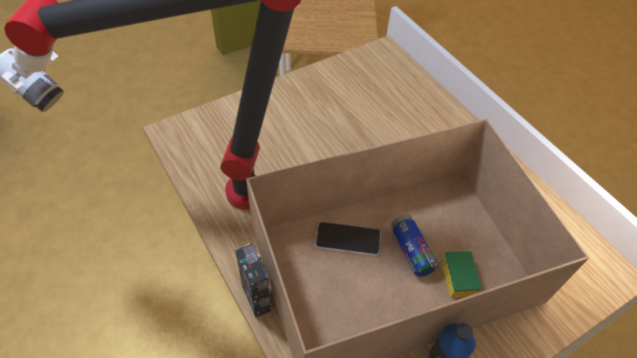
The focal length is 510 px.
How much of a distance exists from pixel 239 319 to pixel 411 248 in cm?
93.0

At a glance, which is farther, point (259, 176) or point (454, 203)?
point (454, 203)

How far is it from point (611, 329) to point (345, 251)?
1.30m

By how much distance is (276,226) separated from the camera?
129.2cm

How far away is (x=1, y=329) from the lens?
1.84 meters

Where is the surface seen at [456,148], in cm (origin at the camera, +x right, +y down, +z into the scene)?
(34.8, -7.8, 129.6)

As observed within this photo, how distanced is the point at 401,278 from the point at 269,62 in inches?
23.70

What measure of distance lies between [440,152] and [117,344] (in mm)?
1330

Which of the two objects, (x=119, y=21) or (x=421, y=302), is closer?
(x=119, y=21)

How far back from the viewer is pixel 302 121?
1517 millimetres

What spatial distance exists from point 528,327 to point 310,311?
19.52 inches

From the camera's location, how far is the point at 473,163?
134.8 cm

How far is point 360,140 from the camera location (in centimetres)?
148.0

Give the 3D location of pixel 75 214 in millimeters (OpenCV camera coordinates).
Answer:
(-1016, 150, 2144)

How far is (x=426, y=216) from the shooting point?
1.33 meters

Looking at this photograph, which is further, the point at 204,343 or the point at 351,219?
the point at 204,343

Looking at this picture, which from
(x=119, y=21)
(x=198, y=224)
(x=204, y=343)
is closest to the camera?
(x=119, y=21)

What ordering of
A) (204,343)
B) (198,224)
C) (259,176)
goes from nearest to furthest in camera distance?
(259,176) < (198,224) < (204,343)

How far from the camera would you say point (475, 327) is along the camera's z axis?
1148 millimetres

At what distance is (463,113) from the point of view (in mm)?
1563

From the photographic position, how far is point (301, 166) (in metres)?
1.14

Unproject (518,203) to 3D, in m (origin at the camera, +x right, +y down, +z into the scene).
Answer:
(0.469, 0.057, 1.199)

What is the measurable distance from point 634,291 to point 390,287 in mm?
586
